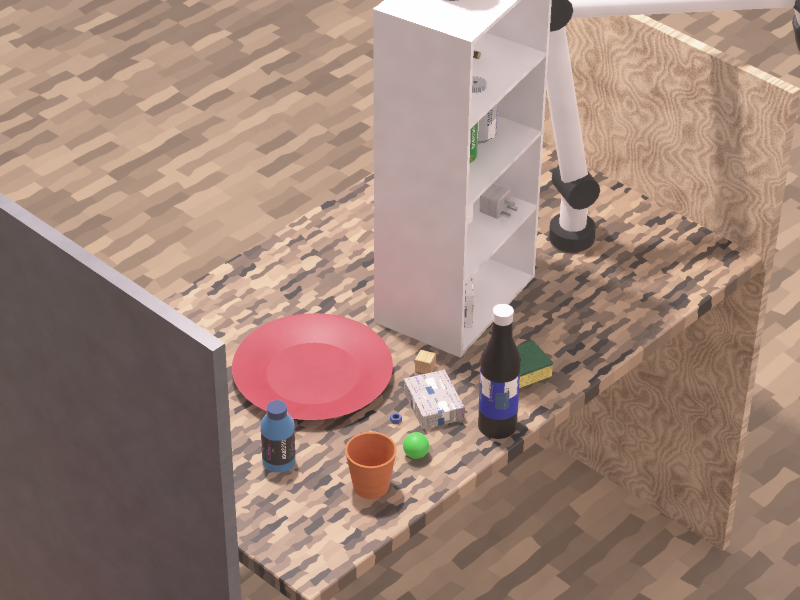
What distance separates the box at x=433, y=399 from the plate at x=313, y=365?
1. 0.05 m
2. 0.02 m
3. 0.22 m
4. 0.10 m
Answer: 3
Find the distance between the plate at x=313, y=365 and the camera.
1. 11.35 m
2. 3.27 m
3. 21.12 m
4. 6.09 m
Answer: 2
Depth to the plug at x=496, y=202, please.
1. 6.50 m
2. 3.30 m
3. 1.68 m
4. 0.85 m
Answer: 2
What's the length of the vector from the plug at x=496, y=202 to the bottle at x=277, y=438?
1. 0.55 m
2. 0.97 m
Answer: 1
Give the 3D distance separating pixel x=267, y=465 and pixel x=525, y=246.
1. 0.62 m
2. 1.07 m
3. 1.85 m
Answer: 1
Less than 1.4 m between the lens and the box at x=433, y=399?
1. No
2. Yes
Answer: 1
